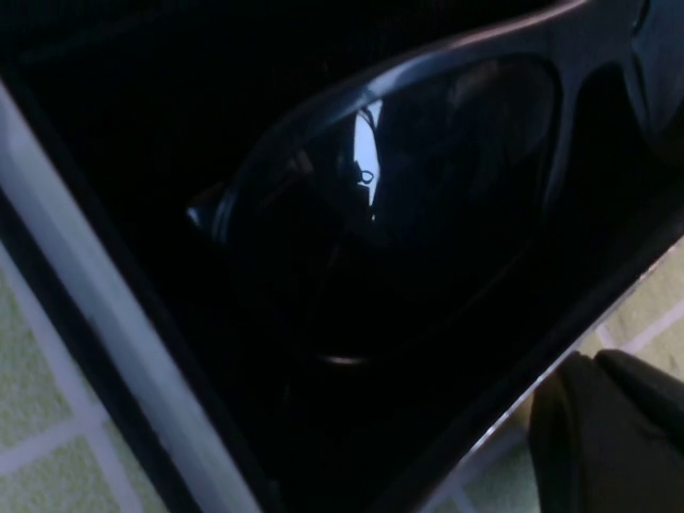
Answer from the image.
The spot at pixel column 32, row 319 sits 0.094 meters from the camera.
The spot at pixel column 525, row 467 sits 0.120 meters from the camera.
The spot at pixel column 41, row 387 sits 0.092 meters from the camera.
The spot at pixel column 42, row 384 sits 0.093 meters from the camera.
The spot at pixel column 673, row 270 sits 0.143 meters from the camera.
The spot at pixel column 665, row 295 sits 0.141 meters from the camera.
